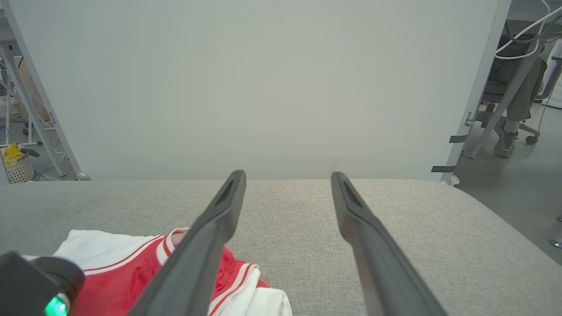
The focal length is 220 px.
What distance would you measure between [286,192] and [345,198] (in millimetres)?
308

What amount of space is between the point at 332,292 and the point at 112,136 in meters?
0.743

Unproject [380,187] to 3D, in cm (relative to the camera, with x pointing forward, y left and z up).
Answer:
(40.8, -19.2, -5.7)

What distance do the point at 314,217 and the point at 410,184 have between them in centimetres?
23.4

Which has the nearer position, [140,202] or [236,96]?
[140,202]

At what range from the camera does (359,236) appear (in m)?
0.074

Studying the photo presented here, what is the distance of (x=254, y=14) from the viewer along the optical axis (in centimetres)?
47.3

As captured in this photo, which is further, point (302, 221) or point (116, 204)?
point (116, 204)

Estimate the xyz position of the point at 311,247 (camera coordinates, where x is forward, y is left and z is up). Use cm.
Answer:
(26.6, -3.9, -11.2)

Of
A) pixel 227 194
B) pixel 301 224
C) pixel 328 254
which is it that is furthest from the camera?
pixel 301 224

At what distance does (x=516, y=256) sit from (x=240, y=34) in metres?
0.617

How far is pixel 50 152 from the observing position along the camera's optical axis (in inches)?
45.73

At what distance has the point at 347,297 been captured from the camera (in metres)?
0.209

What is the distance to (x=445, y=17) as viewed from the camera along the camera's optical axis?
1.463ft

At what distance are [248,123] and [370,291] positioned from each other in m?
0.560

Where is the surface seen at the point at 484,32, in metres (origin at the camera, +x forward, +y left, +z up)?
(0.452, -0.458, 0.279)

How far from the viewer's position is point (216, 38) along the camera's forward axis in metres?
0.502

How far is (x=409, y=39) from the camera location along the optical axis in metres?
0.472

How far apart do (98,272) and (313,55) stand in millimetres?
537

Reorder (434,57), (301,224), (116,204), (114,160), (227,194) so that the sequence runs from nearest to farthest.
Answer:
(227,194)
(301,224)
(116,204)
(434,57)
(114,160)

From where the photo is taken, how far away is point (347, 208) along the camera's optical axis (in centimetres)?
8.3

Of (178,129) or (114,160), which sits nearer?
(178,129)

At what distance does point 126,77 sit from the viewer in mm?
562
